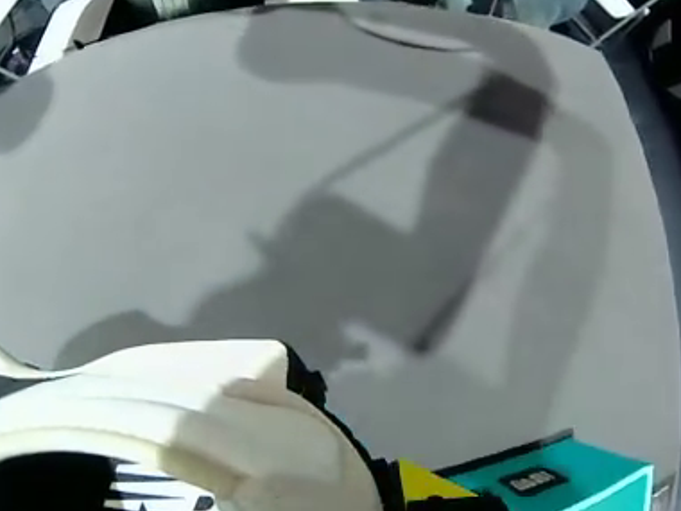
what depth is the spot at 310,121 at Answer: roughly 41.0cm
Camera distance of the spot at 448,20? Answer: roughly 47.2cm
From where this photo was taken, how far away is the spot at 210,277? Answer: roughly 36.3cm
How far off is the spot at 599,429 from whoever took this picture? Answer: roughly 36.9cm
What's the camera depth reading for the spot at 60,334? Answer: roughly 33.2cm
